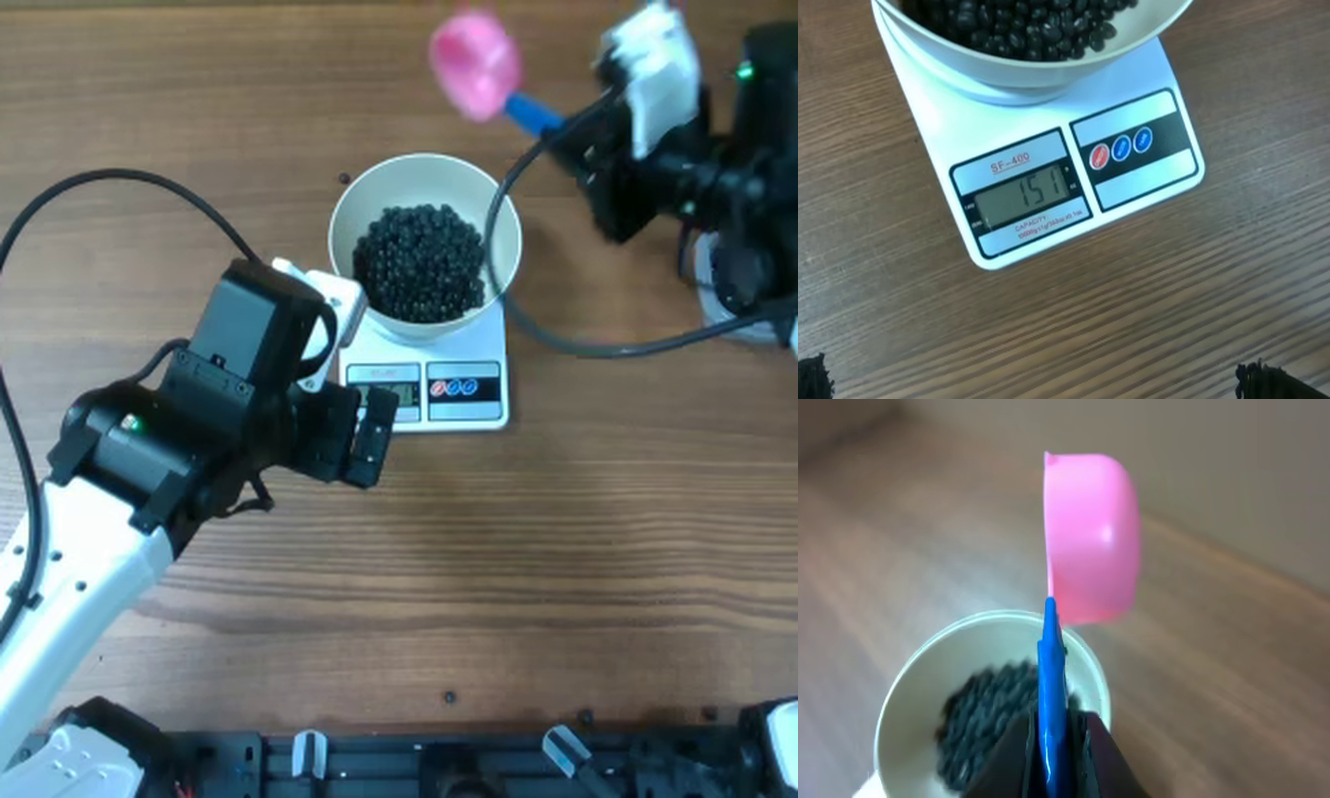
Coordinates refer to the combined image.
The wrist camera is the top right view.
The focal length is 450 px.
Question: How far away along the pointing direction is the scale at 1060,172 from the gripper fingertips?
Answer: About 6.8 in, forward only.

